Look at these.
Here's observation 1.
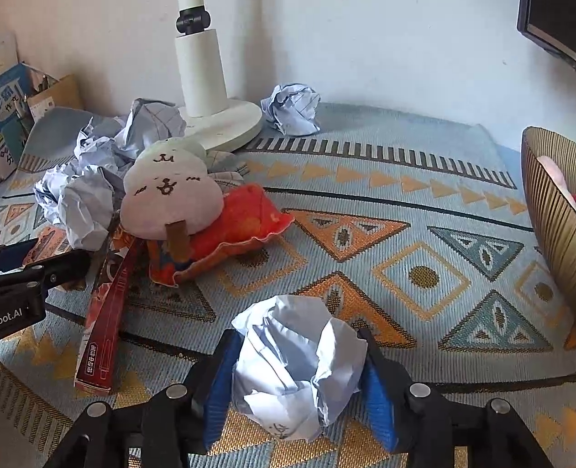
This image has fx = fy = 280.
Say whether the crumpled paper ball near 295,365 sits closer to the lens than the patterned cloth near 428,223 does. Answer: Yes
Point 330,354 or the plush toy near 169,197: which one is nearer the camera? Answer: point 330,354
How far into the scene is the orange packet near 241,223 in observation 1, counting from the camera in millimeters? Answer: 148
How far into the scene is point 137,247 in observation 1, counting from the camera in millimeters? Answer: 151
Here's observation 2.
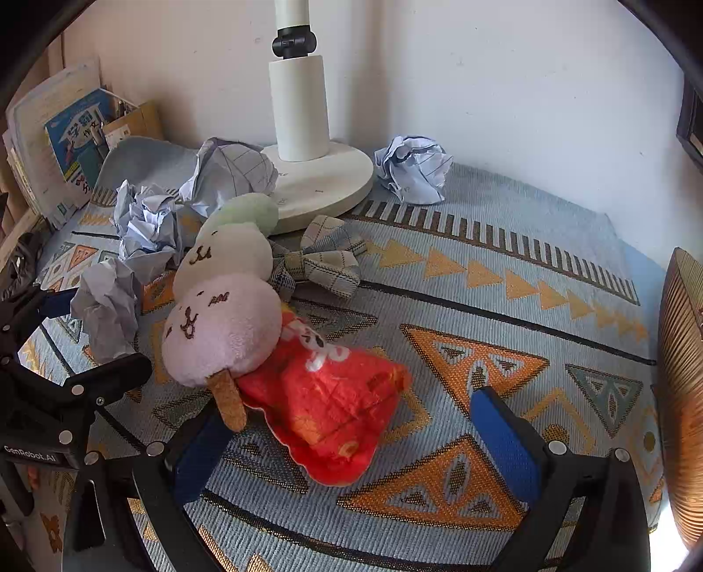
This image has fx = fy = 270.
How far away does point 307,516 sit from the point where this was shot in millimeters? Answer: 73
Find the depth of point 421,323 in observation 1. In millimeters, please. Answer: 119
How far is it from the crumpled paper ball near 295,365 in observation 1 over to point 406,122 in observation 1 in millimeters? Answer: 278
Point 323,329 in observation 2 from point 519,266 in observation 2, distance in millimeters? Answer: 117
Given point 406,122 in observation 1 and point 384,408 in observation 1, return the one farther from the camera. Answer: point 406,122 in observation 1
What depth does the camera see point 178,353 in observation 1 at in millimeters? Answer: 116
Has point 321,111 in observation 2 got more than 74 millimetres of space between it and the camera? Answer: Yes
